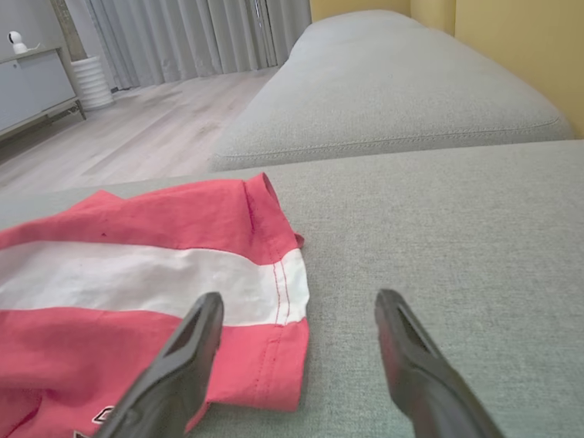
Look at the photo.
What's the range from the camera to the spot at pixel column 27, row 64 in cm?

The spot at pixel column 27, row 64 sits about 242.0 cm away.

What depth would a depth sensor at the camera report for the spot at pixel column 44, row 261 in cm?

Somewhere near 19.2 cm.

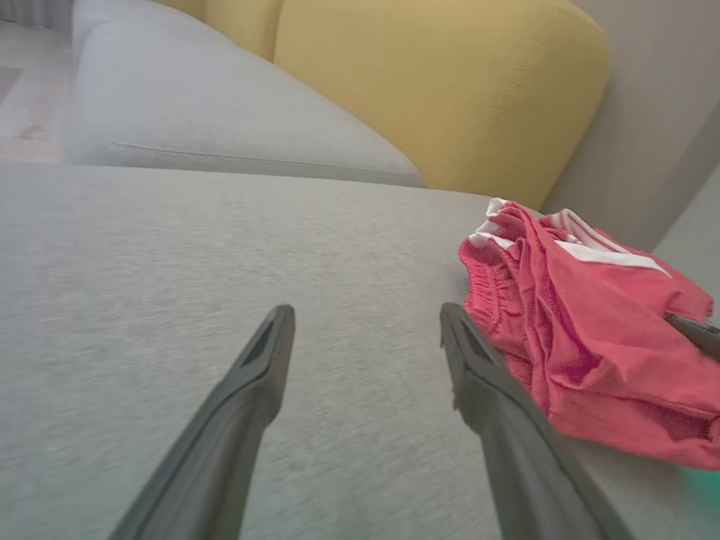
What's the range from the camera to the spot at pixel column 36, row 52 in cm?

The spot at pixel column 36, row 52 sits about 189.2 cm away.

What depth would a depth sensor at the camera report for the spot at pixel column 88, row 389 in cm?

Somewhere near 12.8 cm.

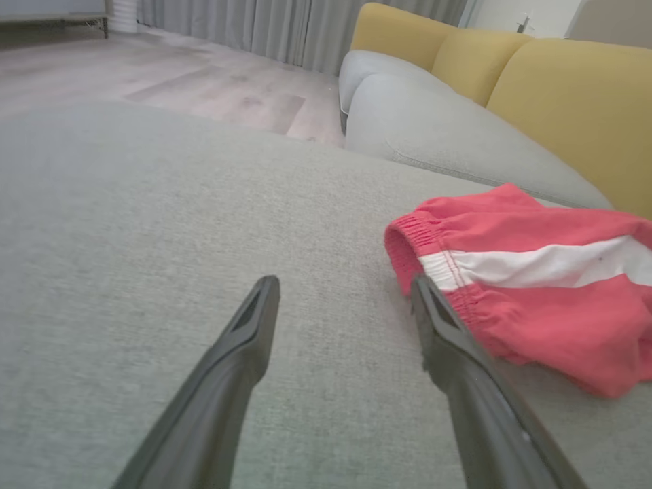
What's the range from the camera to the spot at pixel column 46, row 265 in cm?

The spot at pixel column 46, row 265 sits about 17.6 cm away.

What depth would a depth sensor at the camera report for the spot at pixel column 284, row 68 in cm?

Somewhere near 305.9 cm.

